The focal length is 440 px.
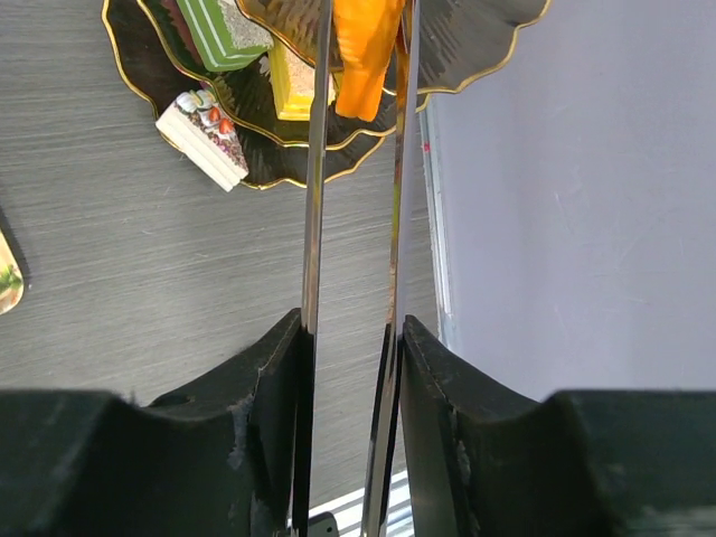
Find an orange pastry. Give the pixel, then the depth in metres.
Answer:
[366,50], 0.140 metres

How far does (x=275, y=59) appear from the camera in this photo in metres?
0.25

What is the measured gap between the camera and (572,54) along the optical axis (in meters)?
0.34

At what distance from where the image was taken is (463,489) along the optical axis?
0.06 meters

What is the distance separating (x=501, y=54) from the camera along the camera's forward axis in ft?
0.63

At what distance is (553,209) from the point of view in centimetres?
39.1

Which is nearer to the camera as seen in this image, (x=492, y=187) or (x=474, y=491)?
(x=474, y=491)

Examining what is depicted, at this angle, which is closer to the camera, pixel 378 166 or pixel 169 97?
pixel 169 97

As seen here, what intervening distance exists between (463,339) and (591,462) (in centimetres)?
54.6

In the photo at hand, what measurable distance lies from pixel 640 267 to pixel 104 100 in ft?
1.43

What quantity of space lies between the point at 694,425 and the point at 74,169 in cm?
40.9

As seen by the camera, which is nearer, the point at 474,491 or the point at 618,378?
the point at 474,491

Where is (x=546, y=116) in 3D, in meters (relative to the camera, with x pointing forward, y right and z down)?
(0.377, 0.162, -0.131)

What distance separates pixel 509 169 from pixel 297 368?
0.37 metres

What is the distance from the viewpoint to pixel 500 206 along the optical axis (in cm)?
45.1

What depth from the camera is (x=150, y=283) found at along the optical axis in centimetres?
37.7

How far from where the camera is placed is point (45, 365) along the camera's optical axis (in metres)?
0.35

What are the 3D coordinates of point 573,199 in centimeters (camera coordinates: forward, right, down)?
(37.0, 18.1, -5.8)

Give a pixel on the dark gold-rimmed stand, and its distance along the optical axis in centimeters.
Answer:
(470, 46), 18.8 centimeters
